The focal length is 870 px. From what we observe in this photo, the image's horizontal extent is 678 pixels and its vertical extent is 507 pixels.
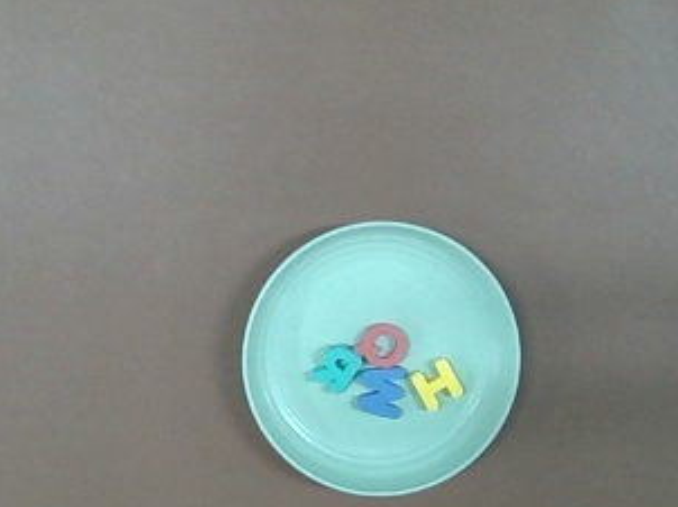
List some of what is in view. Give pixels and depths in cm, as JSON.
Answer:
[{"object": "green plate", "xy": [295, 315], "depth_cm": 63.9}]

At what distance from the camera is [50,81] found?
2.020ft

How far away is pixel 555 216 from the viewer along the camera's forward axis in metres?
0.658

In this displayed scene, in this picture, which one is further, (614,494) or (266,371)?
(614,494)

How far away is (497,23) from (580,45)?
63mm

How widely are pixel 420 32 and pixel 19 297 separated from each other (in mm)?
353

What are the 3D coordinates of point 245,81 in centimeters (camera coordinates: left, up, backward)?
(6.8, 12.5, -62.9)

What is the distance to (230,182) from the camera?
0.633m

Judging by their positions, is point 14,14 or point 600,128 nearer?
point 14,14

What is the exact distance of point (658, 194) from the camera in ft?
2.178

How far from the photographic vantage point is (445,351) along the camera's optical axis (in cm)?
65.2

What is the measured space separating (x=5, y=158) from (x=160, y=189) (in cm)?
11.6

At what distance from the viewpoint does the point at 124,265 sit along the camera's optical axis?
63.0 centimetres

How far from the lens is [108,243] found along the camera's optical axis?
2.060ft

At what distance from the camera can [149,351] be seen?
637 mm

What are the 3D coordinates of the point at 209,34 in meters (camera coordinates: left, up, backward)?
(0.094, 0.159, -0.624)

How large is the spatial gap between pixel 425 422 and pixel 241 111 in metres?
0.267
